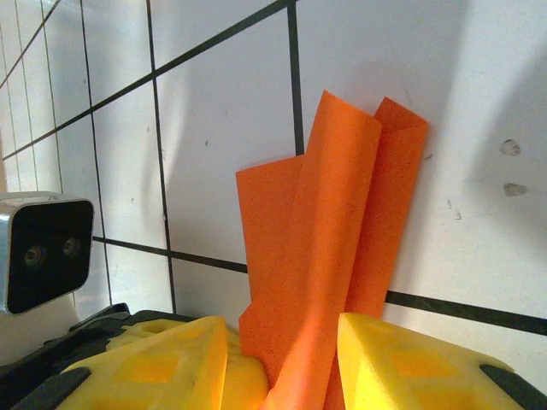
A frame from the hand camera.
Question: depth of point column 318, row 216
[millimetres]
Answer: 105

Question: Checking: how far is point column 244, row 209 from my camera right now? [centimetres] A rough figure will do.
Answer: 14

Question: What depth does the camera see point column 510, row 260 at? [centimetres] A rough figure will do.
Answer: 8

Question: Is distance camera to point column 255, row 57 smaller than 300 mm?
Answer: yep

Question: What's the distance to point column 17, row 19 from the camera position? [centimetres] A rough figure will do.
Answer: 38

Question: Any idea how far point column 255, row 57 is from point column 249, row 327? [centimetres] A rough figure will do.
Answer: 11

